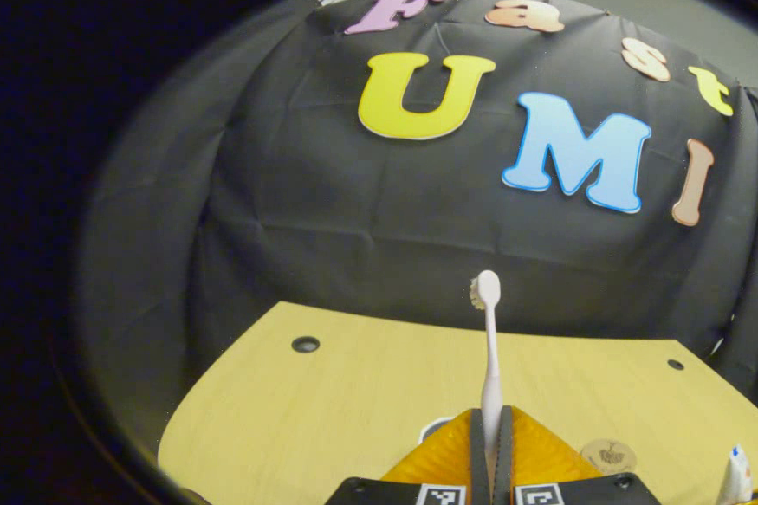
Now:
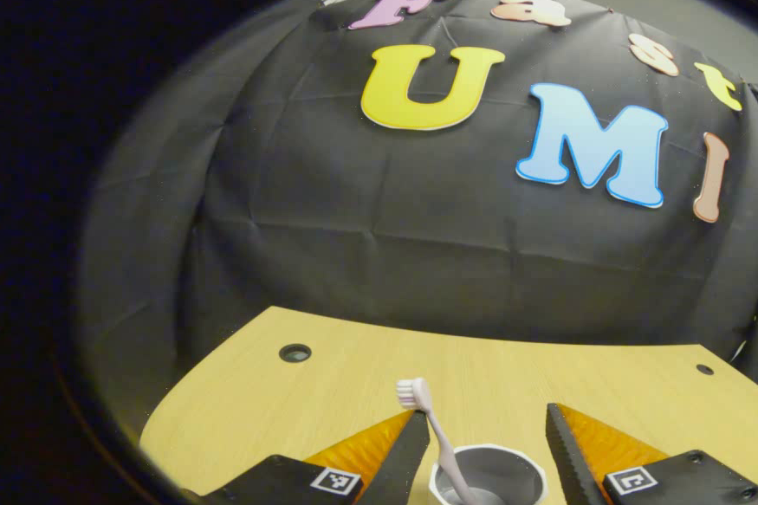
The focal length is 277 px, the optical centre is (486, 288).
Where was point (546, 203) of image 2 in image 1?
[529, 209]
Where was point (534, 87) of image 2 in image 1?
[522, 97]
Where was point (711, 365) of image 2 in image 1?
[683, 360]
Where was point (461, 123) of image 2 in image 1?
[451, 133]
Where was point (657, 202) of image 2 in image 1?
[635, 208]
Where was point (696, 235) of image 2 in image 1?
[676, 237]
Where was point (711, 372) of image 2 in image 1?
[682, 367]
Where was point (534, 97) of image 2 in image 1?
[521, 107]
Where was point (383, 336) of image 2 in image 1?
[381, 329]
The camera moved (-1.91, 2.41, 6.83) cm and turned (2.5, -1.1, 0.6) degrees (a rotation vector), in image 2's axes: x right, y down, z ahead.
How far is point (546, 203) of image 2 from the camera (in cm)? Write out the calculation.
Match in image 1: (529, 209)
Lens distortion: too large to triangulate
Depth by eye ≈ 60.1 cm
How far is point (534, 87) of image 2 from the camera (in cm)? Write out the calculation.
Match in image 1: (522, 97)
Lens distortion: too large to triangulate
Depth by eye ≈ 49.8 cm
